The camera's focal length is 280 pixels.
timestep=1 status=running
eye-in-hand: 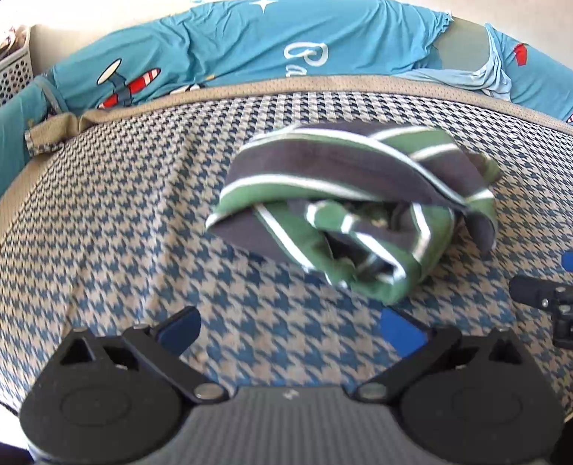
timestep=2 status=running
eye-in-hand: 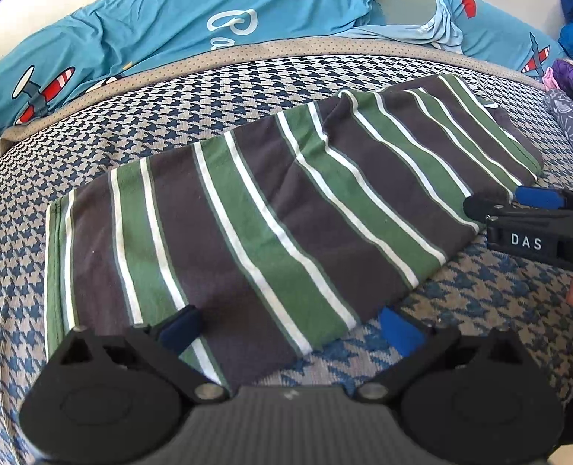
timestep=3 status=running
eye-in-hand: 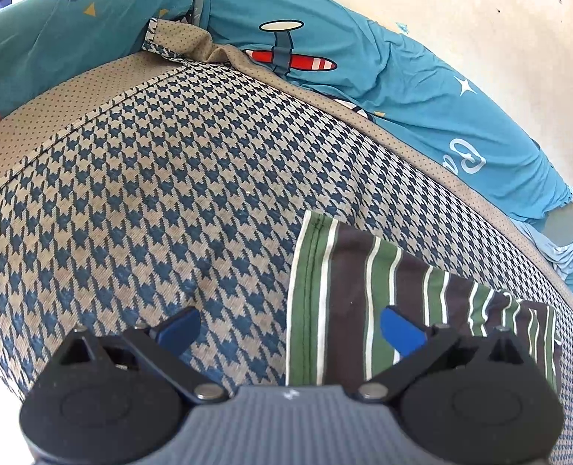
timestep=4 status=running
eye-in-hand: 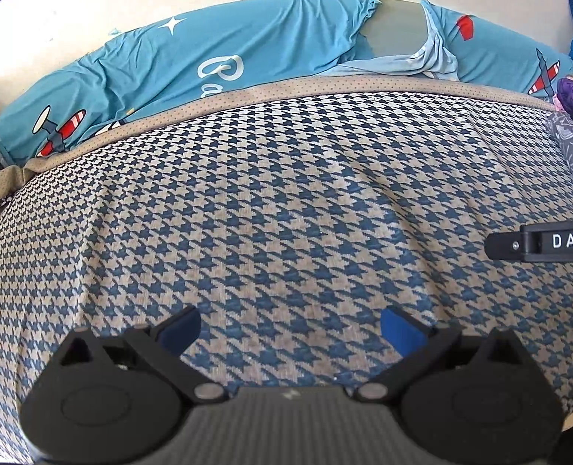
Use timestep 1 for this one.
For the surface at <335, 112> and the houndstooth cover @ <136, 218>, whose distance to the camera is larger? The surface at <335, 112> is farther.
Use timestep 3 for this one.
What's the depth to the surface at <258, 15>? Around 385 millimeters.
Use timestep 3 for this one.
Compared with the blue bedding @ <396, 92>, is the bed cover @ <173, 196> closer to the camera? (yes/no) yes
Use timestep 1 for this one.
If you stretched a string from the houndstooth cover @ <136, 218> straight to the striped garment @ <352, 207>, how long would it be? About 231 millimeters, straight-line.
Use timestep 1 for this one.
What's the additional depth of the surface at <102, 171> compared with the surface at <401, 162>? The surface at <102, 171> sits 139 millimeters further back.
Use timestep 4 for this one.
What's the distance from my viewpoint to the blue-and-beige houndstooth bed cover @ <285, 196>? Depth: 273 millimeters.
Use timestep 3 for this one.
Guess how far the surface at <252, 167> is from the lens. It's 295 millimeters away.
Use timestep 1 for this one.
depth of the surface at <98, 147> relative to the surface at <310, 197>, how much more Just about 168 millimeters.
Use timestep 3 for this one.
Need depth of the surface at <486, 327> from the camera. Close to 269 millimeters.
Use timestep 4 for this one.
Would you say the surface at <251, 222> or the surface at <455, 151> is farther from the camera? I'd go with the surface at <455, 151>.
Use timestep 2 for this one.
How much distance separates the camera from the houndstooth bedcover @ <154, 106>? Around 294 millimeters.
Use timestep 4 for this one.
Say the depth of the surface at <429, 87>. Around 389 millimeters.
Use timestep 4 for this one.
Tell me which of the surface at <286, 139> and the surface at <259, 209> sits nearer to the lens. The surface at <259, 209>.
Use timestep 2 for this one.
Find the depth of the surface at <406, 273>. Maybe 162 millimeters.
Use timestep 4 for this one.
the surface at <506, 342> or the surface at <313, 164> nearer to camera I'd say the surface at <506, 342>.
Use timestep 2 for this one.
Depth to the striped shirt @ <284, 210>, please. About 193 millimeters.
